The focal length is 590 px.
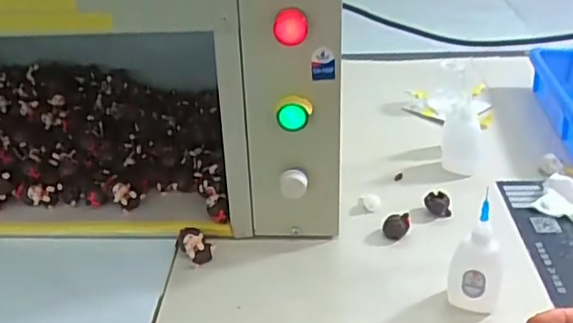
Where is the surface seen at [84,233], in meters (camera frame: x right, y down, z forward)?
(-0.209, 0.074, 0.614)

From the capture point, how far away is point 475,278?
49.7 cm

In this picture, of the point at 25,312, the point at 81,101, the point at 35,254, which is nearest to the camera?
the point at 25,312

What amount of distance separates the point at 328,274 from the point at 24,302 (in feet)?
0.916

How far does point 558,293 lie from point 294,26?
1.086 ft

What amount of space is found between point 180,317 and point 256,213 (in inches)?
4.83

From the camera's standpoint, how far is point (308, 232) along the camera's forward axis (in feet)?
1.966

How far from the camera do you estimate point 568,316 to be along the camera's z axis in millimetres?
378

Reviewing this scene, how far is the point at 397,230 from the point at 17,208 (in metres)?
0.405

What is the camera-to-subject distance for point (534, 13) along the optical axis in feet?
4.611

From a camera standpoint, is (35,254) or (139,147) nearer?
(35,254)

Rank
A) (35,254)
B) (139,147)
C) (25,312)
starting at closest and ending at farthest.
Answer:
(25,312) → (35,254) → (139,147)

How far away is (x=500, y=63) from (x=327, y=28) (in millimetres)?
623

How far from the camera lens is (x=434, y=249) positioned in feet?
1.945

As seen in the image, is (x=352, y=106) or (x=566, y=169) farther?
(x=352, y=106)

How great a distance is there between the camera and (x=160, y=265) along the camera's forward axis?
583mm

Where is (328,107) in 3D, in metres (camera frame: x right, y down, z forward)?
(0.038, -0.049, 0.535)

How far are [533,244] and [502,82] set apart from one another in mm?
538

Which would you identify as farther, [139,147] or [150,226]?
[139,147]

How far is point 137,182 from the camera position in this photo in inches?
25.39

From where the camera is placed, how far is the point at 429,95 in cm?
88.9

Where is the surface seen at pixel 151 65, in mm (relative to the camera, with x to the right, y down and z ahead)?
(-185, -132, 811)

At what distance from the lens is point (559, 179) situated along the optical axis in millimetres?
653
